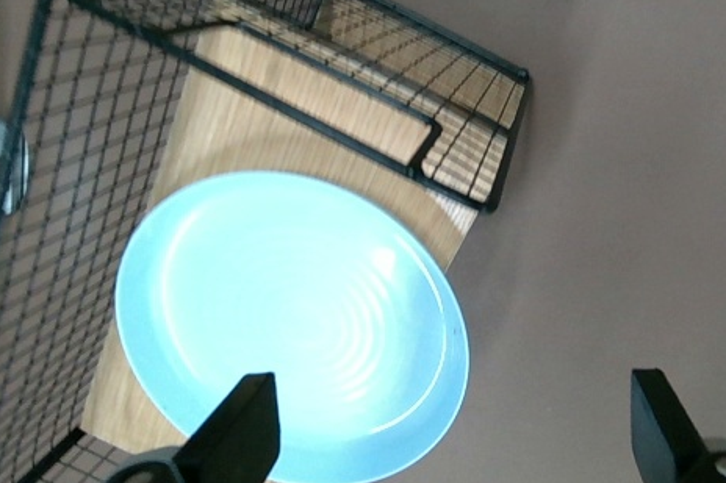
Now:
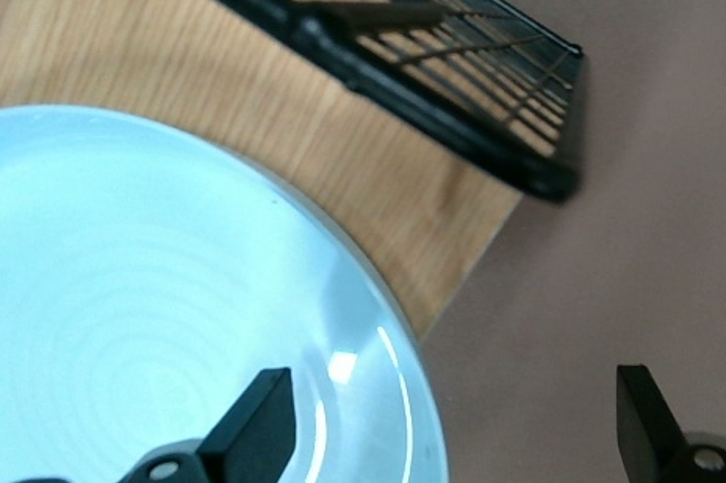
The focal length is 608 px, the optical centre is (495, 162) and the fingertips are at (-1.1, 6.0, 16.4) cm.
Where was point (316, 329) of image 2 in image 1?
[388, 272]
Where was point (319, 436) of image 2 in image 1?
[394, 331]
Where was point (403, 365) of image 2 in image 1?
[438, 285]
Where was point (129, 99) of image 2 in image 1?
[270, 160]
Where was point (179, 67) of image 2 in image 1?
[298, 140]
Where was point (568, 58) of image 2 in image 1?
[516, 86]
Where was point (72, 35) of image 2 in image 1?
[236, 129]
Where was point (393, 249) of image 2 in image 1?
[424, 226]
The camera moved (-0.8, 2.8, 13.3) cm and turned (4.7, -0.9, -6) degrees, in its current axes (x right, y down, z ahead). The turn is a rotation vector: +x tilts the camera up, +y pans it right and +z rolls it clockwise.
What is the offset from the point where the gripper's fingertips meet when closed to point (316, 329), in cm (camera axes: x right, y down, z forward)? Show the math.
In image 1: (388, 272)
Lens distortion: small
Without the rotation = (388, 272) rotated by (-4.7, 0.9, 6) degrees = (382, 312)
Shift in x = 382 - 316 = 66 px
Pixels from centre = 382 - 495 = -113 px
Depth = (focal length * move right - pixels from centre * move ahead) / shift = (608 * (-0.8) - (-113) * 13.3) / 66 = (-486.4 - (-1502.9)) / 66 = 1016.5 / 66 = 15.4 cm
Right of the camera = (x - centre x) * depth / focal length = (316 - 495) * 15.4 / 608 = -4.5 cm
Down from the camera = (y - centre y) * depth / focal length = (329 - 162) * 15.4 / 608 = 4.2 cm
Offset = (right, down, depth) - fingertips = (-4.5, 4.2, 15.4) - (-1.1, 6.0, 16.4) = (-3.4, -1.8, -1.0) cm
Between the fingers? no
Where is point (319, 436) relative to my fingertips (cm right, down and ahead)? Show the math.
In image 1: (394, 331)
Lens distortion: small
Without the rotation = (394, 331) rotated by (-4.7, 0.9, 6) degrees = (381, 374)
Shift in x = 381 - 319 = 62 px
Pixels from centre = 381 - 495 = -114 px
Depth = (focal length * move right - pixels from centre * move ahead) / shift = (608 * (-0.8) - (-114) * 13.3) / 62 = (-486.4 - (-1516.2)) / 62 = 1029.8 / 62 = 16.6 cm
Right of the camera = (x - centre x) * depth / focal length = (319 - 495) * 16.6 / 608 = -4.8 cm
Down from the camera = (y - centre y) * depth / focal length = (436 - 162) * 16.6 / 608 = 7.5 cm
Offset = (right, down, depth) - fingertips = (-4.8, 7.5, 16.6) - (-1.1, 6.0, 16.4) = (-3.7, 1.5, 0.2) cm
Between the fingers? maybe
